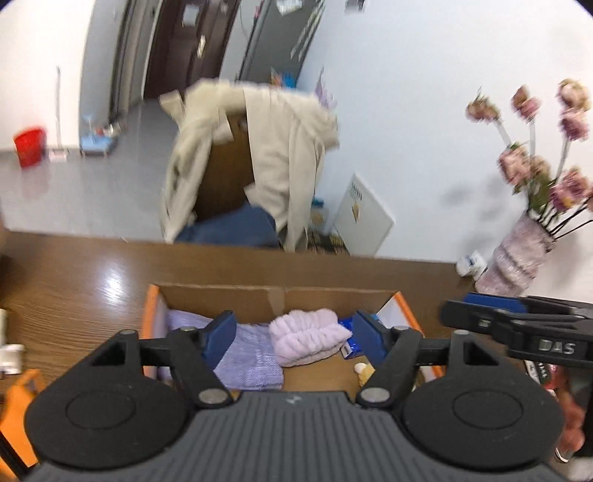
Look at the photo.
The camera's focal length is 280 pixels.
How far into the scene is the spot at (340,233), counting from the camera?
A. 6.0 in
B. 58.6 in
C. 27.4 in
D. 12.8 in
B
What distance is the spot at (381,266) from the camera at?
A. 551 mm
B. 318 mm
A
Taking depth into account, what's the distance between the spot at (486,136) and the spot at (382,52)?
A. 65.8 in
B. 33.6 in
B
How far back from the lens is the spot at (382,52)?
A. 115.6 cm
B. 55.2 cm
A
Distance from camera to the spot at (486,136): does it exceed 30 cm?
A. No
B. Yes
B
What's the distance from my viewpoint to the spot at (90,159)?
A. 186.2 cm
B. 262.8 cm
A
